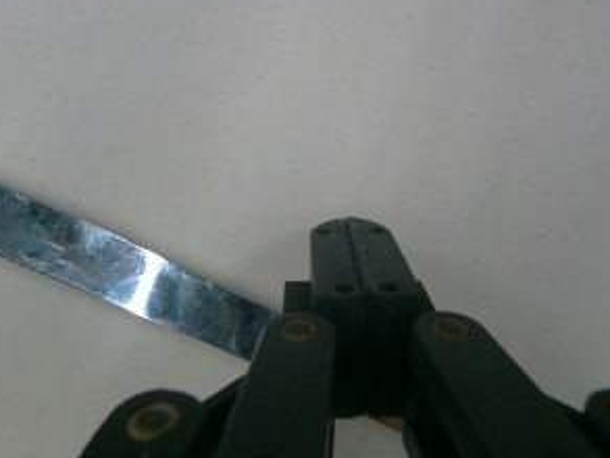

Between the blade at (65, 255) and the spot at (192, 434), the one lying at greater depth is the blade at (65, 255).
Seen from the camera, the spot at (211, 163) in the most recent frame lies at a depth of 11.7 centimeters.
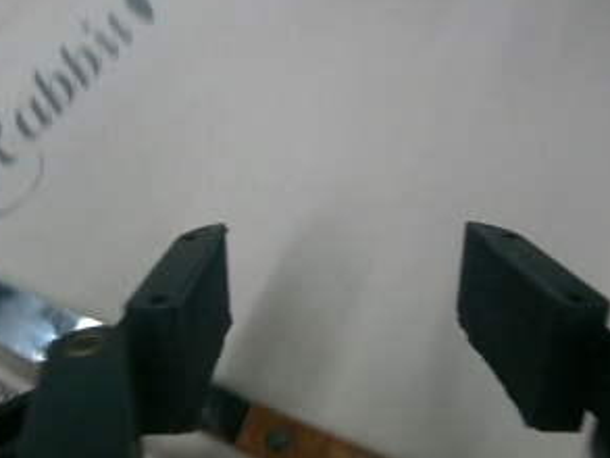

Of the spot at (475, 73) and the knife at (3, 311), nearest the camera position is the knife at (3, 311).
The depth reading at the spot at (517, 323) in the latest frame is 7.9 centimeters.
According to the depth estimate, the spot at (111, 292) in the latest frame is 13.7 centimeters from the camera.
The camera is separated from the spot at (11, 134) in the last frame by 14.8 centimeters.
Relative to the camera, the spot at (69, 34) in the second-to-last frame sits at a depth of 11.9 centimeters.
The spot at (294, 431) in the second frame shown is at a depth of 13.3 centimeters.
